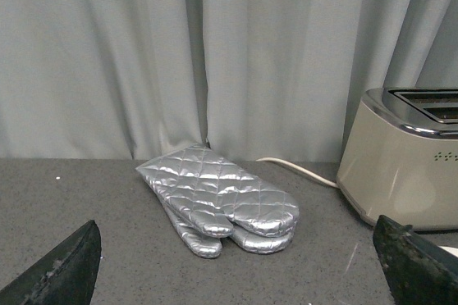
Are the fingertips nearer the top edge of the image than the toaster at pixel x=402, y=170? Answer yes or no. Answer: No.
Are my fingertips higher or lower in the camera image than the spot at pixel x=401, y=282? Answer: Higher.
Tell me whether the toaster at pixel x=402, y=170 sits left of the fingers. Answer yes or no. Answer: No
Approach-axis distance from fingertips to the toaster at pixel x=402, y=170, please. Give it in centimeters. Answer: 29.9 cm.
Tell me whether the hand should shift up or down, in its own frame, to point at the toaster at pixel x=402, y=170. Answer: Down.
